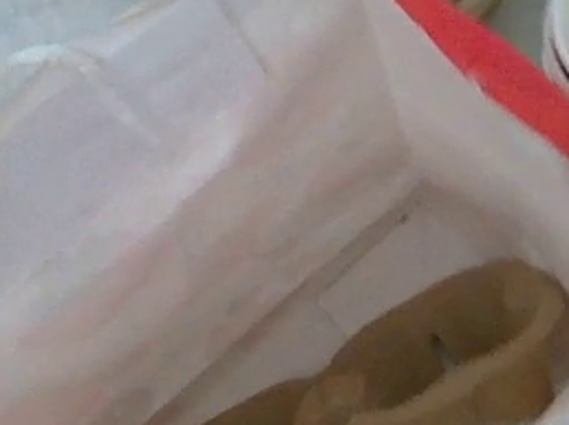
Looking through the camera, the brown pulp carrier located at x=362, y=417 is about 33.9 centimeters away.
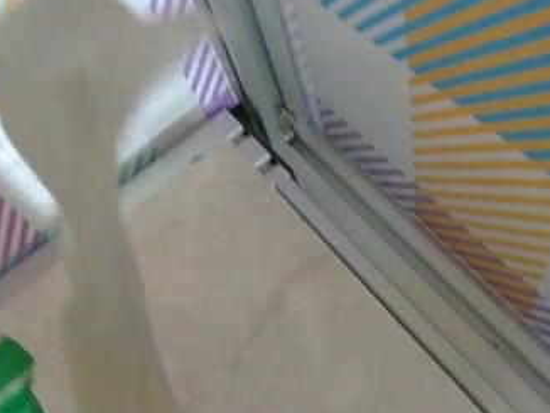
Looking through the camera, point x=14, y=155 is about 36.3 centimeters away.
